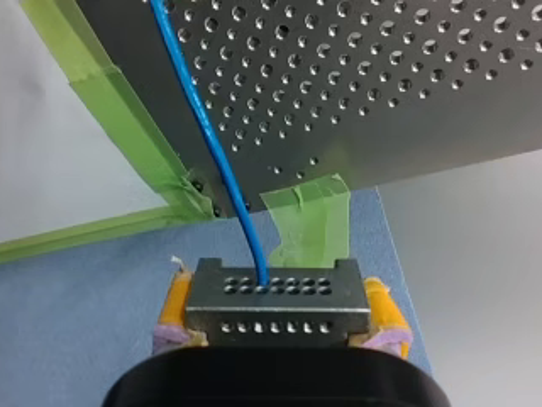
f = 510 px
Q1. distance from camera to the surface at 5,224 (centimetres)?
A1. Roughly 51.3 cm.

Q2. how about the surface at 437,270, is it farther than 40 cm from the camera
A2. Yes.

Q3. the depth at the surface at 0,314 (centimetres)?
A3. Looks like 64.4 cm.

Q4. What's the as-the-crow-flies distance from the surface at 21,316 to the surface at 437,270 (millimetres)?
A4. My estimate is 515 mm.

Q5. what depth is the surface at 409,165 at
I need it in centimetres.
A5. I'd estimate 37.5 cm.

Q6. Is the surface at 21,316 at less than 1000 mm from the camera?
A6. Yes.

